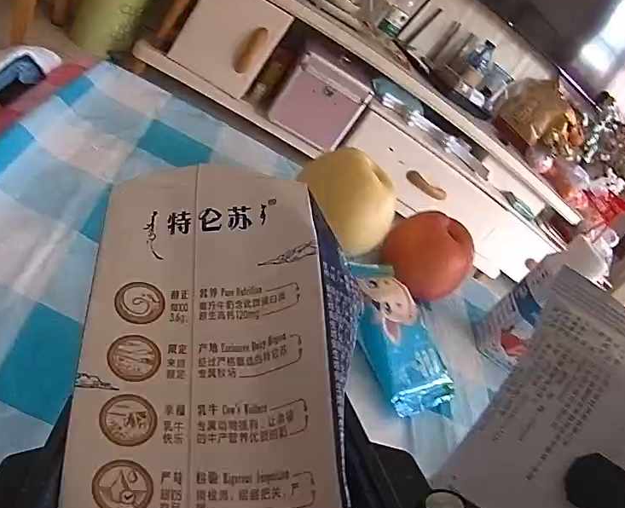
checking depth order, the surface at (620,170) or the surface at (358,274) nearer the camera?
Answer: surface at (358,274)
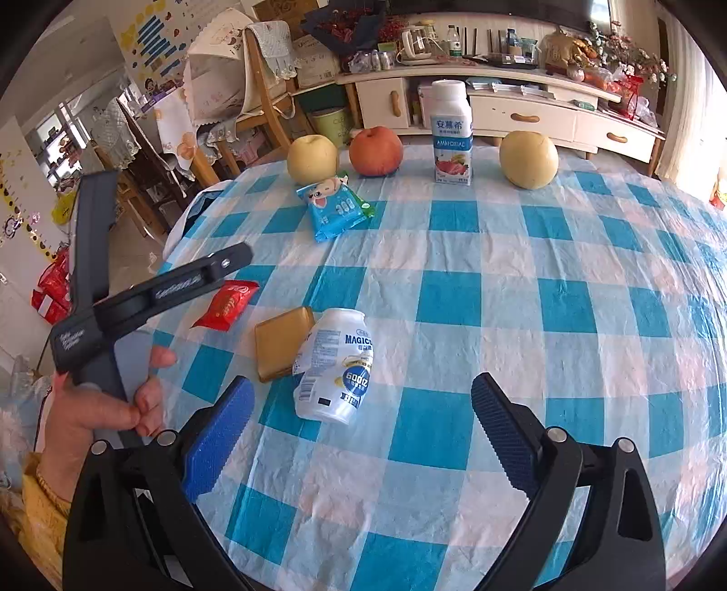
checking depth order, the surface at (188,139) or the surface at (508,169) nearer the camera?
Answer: surface at (508,169)
